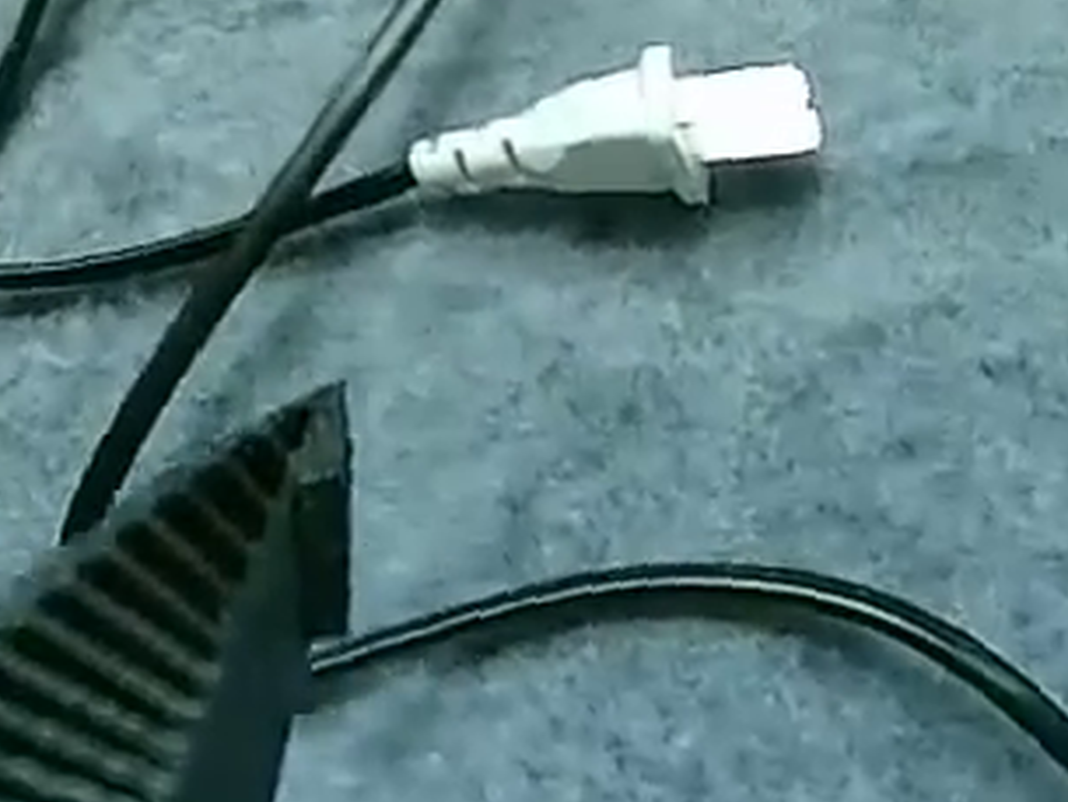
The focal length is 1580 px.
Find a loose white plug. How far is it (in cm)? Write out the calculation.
Location: (635, 127)
Opposite edges: (489, 121), (821, 129)
Apparent size = √((821 - 489)² + (129 - 121)²) = 332 px
True size ≈ 4.4 cm
Distance = focal length · true size / apparent size = 1580 · 4.4 / 332 = 20.9 cm
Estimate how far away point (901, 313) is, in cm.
21.0
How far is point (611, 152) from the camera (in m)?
0.21
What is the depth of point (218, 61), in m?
0.24
